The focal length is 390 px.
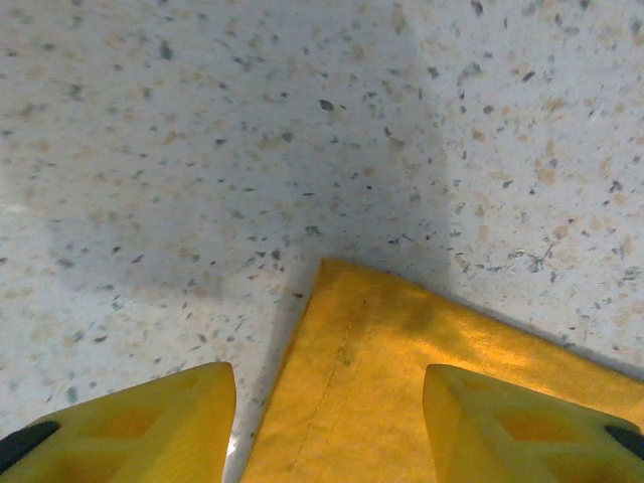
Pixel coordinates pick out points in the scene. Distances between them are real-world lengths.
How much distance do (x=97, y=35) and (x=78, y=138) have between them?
0.090ft

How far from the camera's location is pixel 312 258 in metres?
0.109

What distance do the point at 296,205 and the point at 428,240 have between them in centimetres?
3.7

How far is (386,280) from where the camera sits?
0.109m

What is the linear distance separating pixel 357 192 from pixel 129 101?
0.066 m

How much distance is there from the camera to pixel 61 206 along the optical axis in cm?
11.0

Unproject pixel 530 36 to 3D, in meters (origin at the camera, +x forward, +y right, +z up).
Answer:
(0.098, 0.053, 0.051)

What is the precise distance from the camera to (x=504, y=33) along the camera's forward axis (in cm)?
9.8

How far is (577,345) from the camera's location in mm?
109

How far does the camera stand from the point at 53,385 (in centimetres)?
11.9

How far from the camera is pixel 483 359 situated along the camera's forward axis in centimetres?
11.0

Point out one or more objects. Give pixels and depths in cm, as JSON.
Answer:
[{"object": "orange-yellow t-shirt", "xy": [401, 382], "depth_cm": 11.3}, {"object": "speckled desk", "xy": [202, 152], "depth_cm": 10.6}]

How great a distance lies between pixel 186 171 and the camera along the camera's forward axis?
0.107m

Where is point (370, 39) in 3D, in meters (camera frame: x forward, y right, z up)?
(0.099, 0.012, 0.051)

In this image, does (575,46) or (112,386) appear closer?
(575,46)

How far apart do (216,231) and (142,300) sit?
0.031 meters
